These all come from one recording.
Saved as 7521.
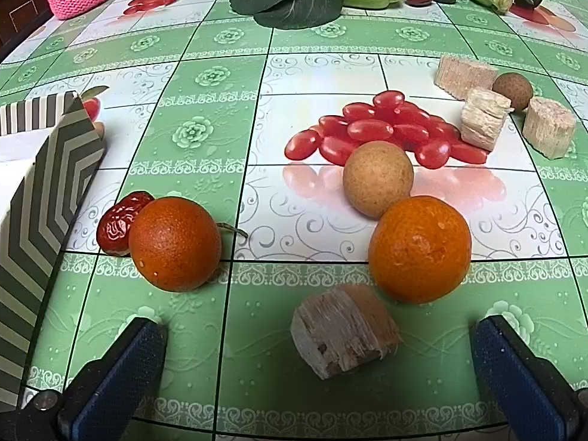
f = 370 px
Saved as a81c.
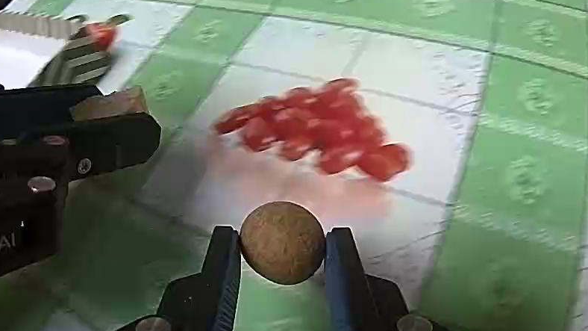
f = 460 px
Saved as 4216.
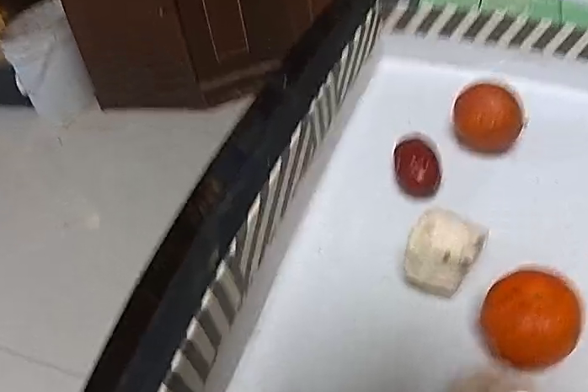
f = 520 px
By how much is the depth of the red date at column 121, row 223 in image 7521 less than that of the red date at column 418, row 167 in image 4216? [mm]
81 mm
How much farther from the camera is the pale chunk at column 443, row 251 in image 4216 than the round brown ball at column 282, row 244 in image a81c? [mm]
52 mm
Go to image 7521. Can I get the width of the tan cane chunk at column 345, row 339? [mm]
28 mm
